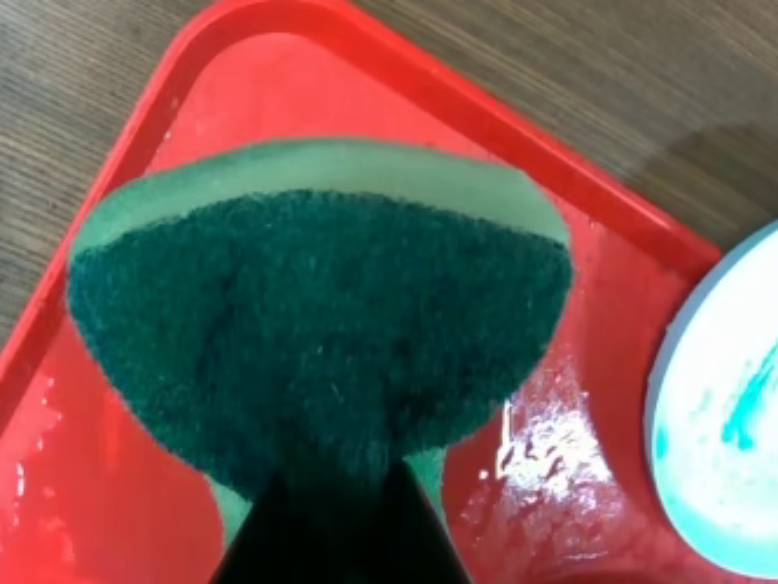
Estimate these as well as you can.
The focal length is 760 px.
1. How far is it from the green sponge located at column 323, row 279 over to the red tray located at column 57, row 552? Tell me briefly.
Around 249 millimetres.
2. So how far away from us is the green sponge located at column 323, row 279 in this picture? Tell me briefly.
Estimated at 81 millimetres.
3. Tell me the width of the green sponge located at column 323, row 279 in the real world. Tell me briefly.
About 54 millimetres.
